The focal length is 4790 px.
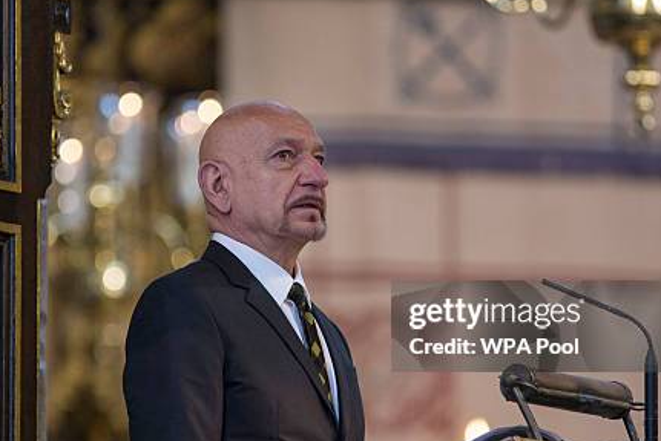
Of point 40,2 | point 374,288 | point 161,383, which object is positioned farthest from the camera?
point 374,288

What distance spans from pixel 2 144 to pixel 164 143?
1343 centimetres

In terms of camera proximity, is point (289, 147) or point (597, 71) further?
point (597, 71)

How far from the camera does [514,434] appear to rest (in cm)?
747

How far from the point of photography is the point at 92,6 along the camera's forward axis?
2309 cm

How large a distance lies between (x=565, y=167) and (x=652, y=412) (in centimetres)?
1413

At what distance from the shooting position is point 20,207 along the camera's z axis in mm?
9599

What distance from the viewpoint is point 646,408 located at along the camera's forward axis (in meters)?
8.05

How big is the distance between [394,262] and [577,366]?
13.5 meters

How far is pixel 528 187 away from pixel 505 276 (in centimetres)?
47

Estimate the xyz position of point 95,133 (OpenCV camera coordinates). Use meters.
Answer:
(-1.11, -0.41, 22.62)

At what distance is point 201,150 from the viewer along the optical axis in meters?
8.75

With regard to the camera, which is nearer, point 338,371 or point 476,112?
point 338,371

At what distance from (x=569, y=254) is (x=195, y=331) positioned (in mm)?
14086

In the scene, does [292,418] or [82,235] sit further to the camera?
[82,235]

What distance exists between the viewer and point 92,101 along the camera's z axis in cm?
2278

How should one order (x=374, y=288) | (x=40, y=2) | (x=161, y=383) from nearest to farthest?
(x=161, y=383)
(x=40, y=2)
(x=374, y=288)

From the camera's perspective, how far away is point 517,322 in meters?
8.24

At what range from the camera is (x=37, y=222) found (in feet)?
31.9

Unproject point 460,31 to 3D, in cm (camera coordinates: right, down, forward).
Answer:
(60, -88, 2221)

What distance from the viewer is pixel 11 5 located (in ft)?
31.7

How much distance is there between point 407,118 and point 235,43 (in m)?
0.87

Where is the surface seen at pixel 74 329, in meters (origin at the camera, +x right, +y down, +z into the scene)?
(-1.20, 0.51, 22.34)
